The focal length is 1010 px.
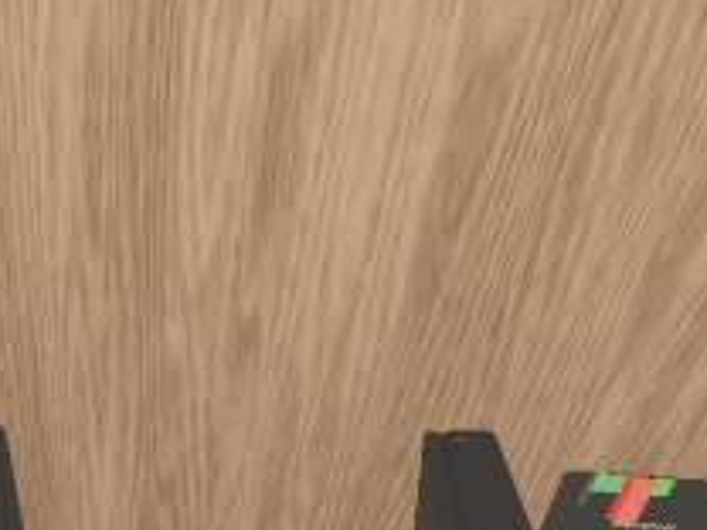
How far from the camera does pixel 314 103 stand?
19.9cm

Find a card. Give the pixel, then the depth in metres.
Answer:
[671, 524], 0.290 metres

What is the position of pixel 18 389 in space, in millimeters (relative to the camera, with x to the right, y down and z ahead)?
(-91, 33, 262)

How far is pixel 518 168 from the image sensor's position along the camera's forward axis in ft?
0.679

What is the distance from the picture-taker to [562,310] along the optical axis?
23.4 cm

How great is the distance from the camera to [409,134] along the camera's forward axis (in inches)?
7.98

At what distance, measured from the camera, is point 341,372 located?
0.824 feet

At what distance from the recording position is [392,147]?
20.5 centimetres

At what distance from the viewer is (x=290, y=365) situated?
0.250m

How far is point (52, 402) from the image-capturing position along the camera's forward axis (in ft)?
0.870
